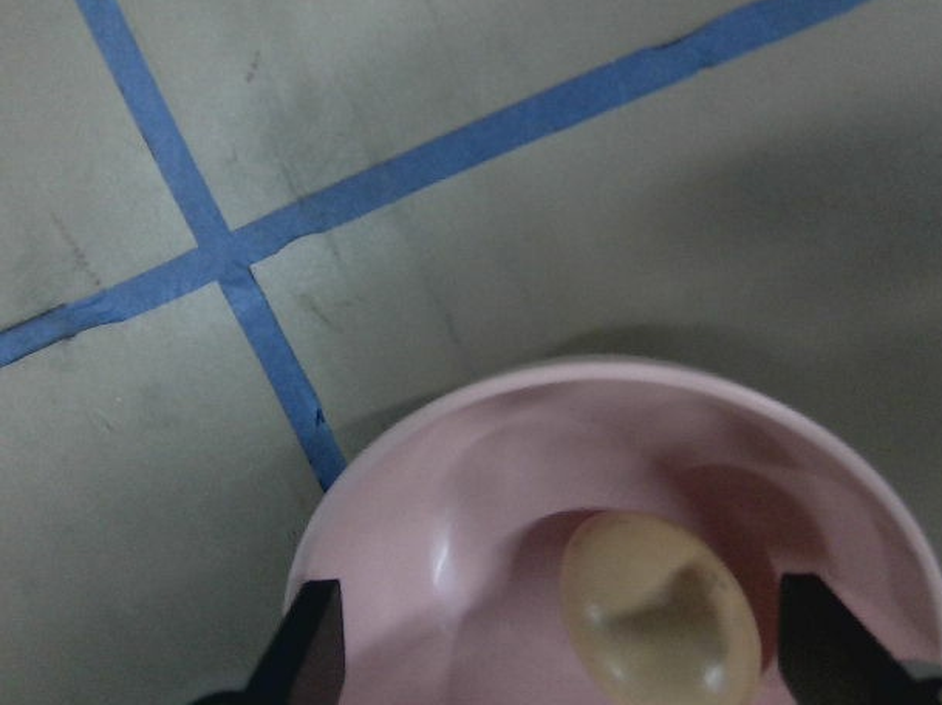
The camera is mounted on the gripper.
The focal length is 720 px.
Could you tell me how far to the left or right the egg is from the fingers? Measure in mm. Right: 25mm.
